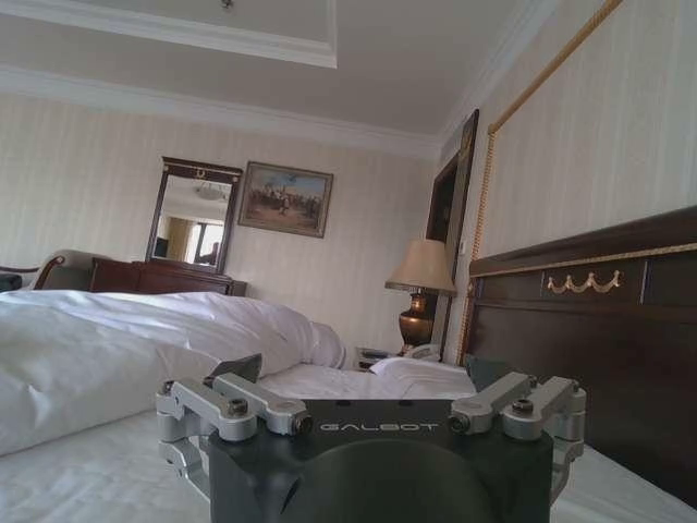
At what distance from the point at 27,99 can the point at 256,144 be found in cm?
220.4

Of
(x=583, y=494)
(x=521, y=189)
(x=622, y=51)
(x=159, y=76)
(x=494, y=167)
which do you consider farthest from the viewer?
(x=159, y=76)

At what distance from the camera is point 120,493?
61.4cm

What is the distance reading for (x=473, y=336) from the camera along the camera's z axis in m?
2.036

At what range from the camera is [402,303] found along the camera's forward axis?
12.791ft

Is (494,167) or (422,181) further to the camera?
(422,181)

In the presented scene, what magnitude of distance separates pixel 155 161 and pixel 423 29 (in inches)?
106.53

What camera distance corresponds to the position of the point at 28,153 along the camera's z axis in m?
3.955

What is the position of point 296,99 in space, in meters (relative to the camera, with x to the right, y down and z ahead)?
(-0.403, -1.418, 3.660)

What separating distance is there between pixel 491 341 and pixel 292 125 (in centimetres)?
295.2

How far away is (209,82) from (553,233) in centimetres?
315.7

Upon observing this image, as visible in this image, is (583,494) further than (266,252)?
No

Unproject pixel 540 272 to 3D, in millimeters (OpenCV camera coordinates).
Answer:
(666, 28, 1438)

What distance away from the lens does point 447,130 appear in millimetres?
3684

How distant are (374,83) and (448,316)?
1.802 metres

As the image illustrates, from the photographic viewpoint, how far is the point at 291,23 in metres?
2.801

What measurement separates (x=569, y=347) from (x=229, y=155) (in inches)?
137.23

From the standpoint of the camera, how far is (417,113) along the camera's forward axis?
11.689ft

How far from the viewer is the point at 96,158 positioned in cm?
396.0

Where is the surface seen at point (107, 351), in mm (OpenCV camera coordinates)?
(-511, 187, 916)

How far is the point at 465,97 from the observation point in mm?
3111

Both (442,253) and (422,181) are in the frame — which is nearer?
(442,253)

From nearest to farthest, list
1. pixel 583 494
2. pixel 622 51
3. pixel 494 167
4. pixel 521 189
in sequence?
pixel 583 494, pixel 622 51, pixel 521 189, pixel 494 167
